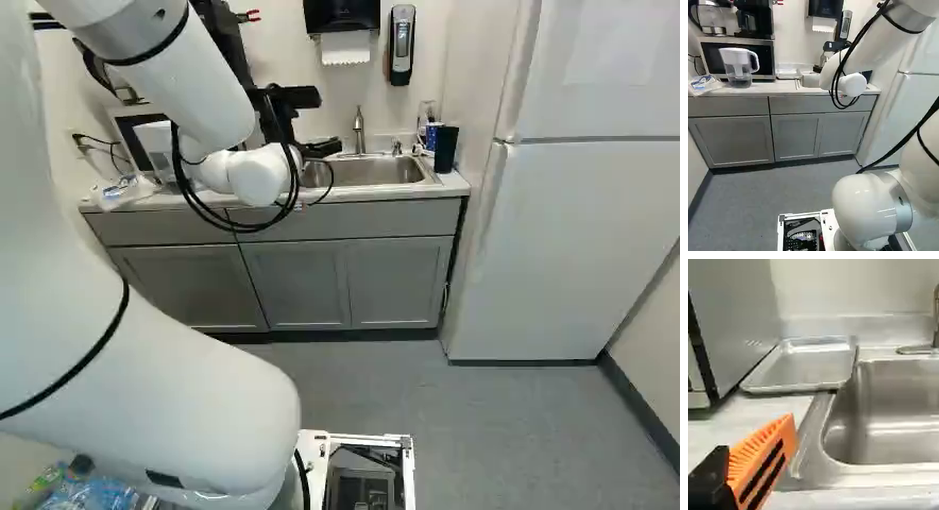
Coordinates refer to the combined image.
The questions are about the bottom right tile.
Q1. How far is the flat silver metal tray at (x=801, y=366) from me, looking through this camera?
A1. 77.0 centimeters.

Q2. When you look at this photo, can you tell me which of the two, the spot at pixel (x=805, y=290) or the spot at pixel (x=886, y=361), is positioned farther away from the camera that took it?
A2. The spot at pixel (x=805, y=290).

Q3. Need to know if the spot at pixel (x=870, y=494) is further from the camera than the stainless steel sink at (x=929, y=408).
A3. No.

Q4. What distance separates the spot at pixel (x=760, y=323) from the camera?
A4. 80.2 centimeters.

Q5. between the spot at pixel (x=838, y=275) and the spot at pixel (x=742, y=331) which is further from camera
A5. The spot at pixel (x=838, y=275).

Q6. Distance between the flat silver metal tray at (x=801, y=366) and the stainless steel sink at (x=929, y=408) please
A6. 38.1 centimeters.

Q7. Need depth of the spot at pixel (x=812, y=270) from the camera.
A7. 84.6 centimeters.

